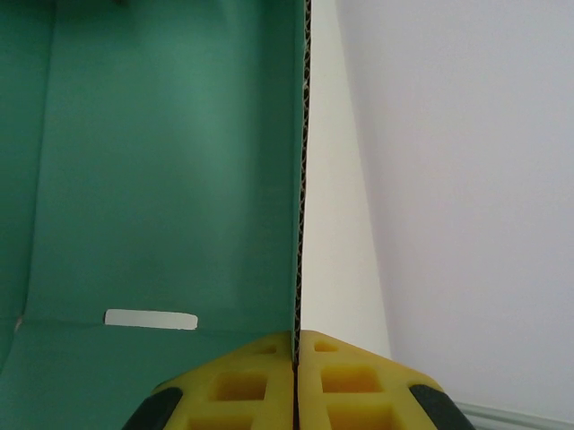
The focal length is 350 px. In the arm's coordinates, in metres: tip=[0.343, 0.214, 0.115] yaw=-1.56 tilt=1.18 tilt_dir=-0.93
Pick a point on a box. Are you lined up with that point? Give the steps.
Box: pixel (154, 116)
Spot straight below the gripper: (80, 320)
Offset right in the picture ≈ 0.008 m
Offset up in the picture ≈ 0.081 m
Picture right, in the arm's axes = (cos(yaw), sin(yaw)) = (cos(-1.56), sin(-1.56)) = (0.011, -1.000)
Picture up, in the arm's axes = (-sin(yaw), cos(yaw)) = (1.000, 0.011)
Move = offset right * picture right + offset up * picture up = 0.008 * (0.011, -1.000) + 0.081 * (1.000, 0.011) = (0.081, -0.007) m
Goal = tip + move = (0.343, 0.214) + (0.081, -0.007) = (0.424, 0.207) m
Length of the move = sqrt(0.081^2 + (-0.007)^2) = 0.081 m
Lined up (within 0.02 m)? 0.081 >= 0.02, so no
